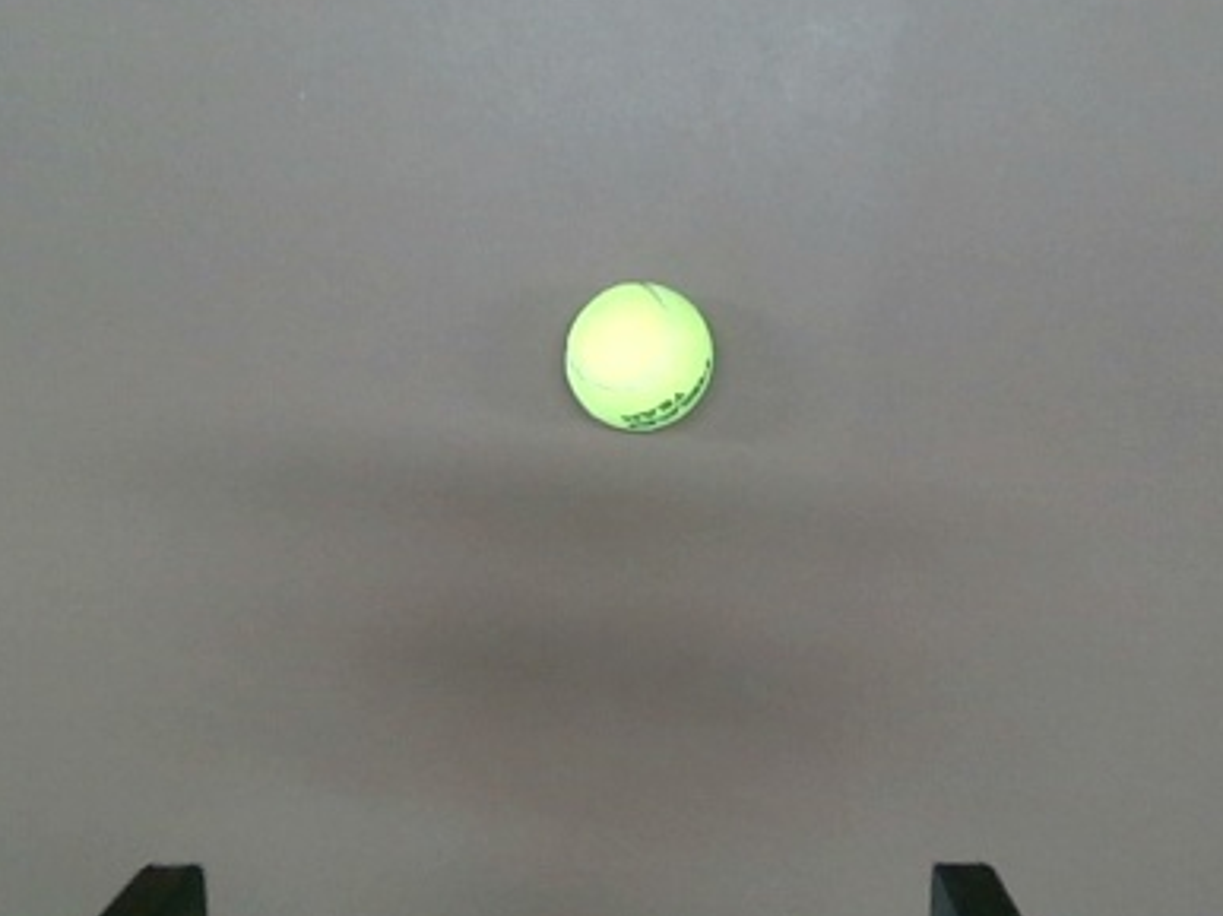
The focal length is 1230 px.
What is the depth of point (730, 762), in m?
0.62
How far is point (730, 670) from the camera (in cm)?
61.2
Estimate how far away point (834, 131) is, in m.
0.57
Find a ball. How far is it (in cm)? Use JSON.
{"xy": [641, 356], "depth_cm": 53.4}
